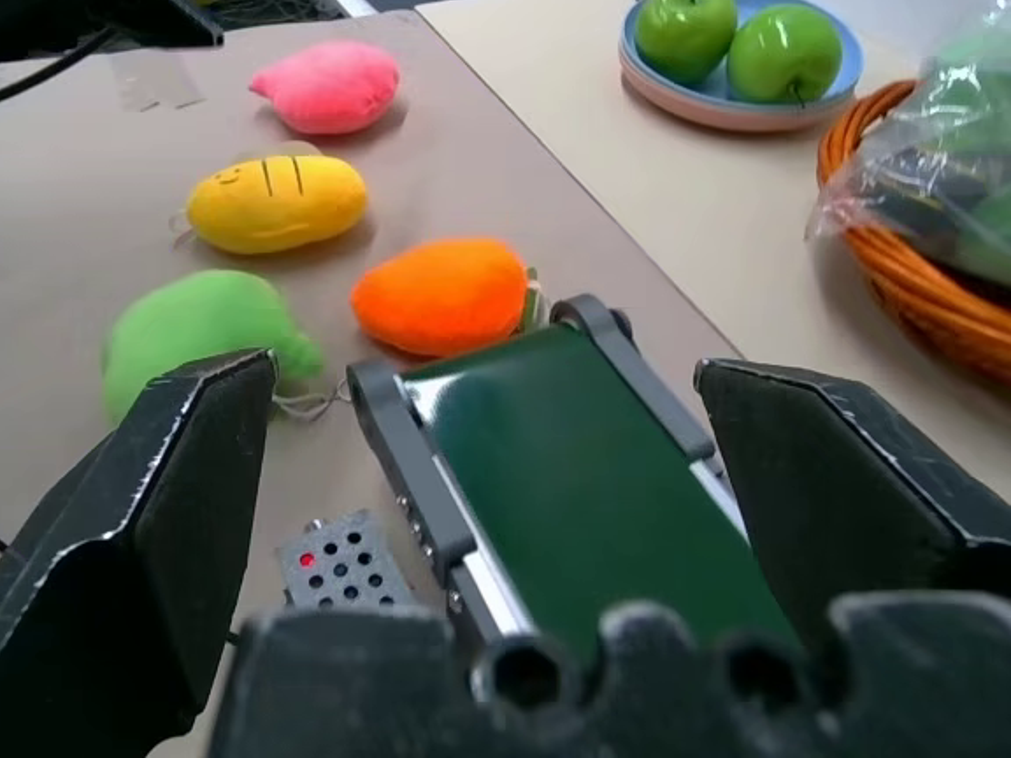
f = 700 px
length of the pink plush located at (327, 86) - 4 in
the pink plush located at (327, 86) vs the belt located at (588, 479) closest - The belt
